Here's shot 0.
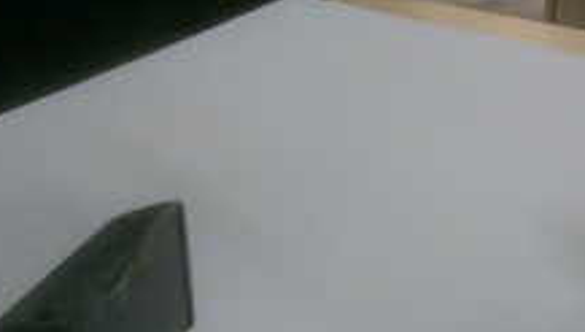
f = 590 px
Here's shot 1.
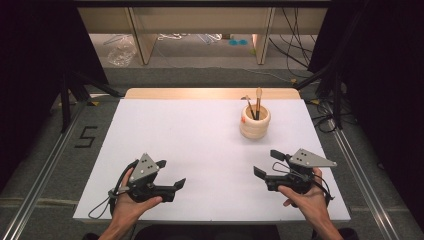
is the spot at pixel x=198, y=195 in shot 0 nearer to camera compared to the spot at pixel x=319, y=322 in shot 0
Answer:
no
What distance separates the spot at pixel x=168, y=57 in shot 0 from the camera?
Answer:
Maybe 24.3 inches.
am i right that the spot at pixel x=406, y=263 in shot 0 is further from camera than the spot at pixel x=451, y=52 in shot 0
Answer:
no
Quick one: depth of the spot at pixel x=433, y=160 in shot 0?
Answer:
It's roughly 15.1 inches from the lens.
